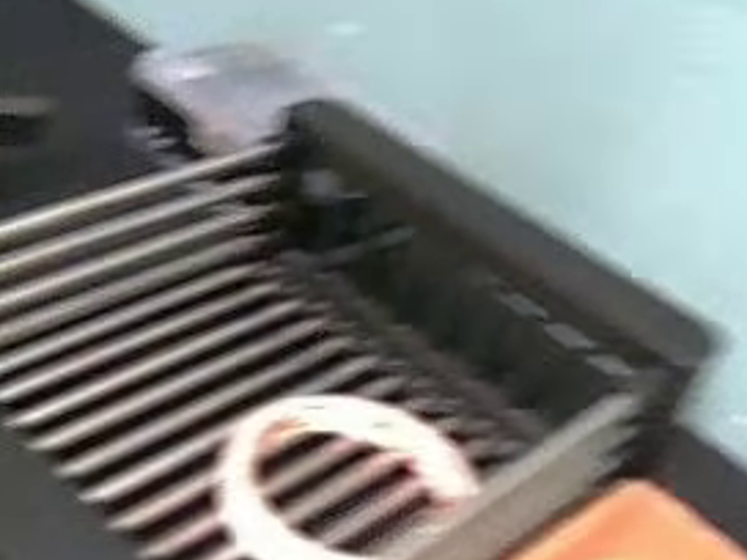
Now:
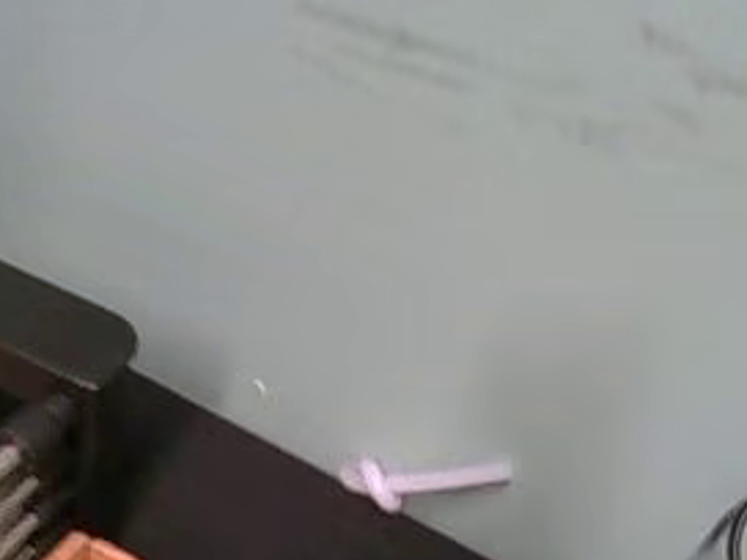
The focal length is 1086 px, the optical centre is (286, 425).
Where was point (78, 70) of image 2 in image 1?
[681, 137]
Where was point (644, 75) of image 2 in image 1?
out of view
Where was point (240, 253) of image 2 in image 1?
out of view
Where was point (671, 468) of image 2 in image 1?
out of view
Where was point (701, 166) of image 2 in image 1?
out of view
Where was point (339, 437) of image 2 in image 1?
out of view
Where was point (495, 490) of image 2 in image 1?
out of view
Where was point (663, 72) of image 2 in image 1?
out of view
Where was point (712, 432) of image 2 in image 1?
out of view
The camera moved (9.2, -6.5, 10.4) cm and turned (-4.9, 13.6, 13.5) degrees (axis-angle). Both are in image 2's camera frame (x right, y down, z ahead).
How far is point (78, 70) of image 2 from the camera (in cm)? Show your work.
Same point in image 1: (681, 137)
Lens distortion: small
With the camera's turn undone = (681, 137) rotated by (4.9, -13.6, -13.5) degrees = (331, -2)
Disparity in x = 331 - 78 = 253 px
Pixels from centre = 331 - 286 = 45 px
Depth = (focal length * move right - pixels from centre * move ahead) / disparity = (1086 * 9.2 - 45 * 10.4) / 253 = (9991.2 - 468) / 253 = 9523.2 / 253 = 37.6 cm
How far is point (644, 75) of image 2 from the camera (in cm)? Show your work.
Same point in image 1: out of view, so can't triangulate
Depth by eye ≈ 27.5 cm
